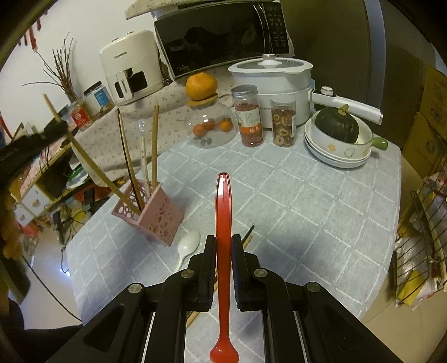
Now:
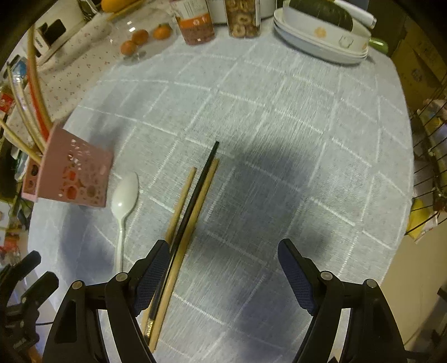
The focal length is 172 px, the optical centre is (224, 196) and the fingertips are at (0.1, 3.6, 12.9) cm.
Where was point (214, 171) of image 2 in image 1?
[248, 242]
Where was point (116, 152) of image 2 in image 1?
[186, 214]
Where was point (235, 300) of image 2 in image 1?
[244, 318]
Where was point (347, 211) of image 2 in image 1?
[326, 275]
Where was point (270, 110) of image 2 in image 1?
[288, 209]
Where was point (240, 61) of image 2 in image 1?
[277, 169]
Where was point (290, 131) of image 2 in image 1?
[297, 223]
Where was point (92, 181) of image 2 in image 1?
[168, 227]
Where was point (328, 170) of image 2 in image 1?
[316, 249]
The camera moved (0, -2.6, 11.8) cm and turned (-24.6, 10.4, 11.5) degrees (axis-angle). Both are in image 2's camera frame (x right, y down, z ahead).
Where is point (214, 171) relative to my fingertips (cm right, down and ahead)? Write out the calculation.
Same point in image 1: (248, 242)
Lens distortion: small
Corrected for the turn = (248, 242) rotated by (24.6, -10.4, -11.5) degrees = (217, 165)
Disparity in y = 165 − 171 = -6 px, too small to triangulate
Depth by eye ≈ 16.1 cm
Right of the camera = (x − centre x) × depth / focal length = (214 − 224) × 16.1 / 172 = -0.9 cm
Down from the camera = (y − centre y) × depth / focal length = (171 − 196) × 16.1 / 172 = -2.3 cm
From the fingertips = (right, down, depth) − fingertips = (-0.9, -2.3, 16.1) − (0.1, 3.6, 12.9) = (-1.0, -5.9, 3.2) cm
If I closed now, would that point be between the fingertips? no
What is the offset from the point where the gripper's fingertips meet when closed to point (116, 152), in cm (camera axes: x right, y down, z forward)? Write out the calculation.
Same point in image 1: (186, 214)
Lens distortion: too large to triangulate
Depth by eye ≈ 18.6 cm
Right of the camera ≈ -14.1 cm
Down from the camera ≈ -5.7 cm
From the fingertips = (right, down, depth) − fingertips = (-14.1, -5.7, 18.6) − (0.1, 3.6, 12.9) = (-14.2, -9.3, 5.7) cm
If I closed now, would that point be between the fingertips? no
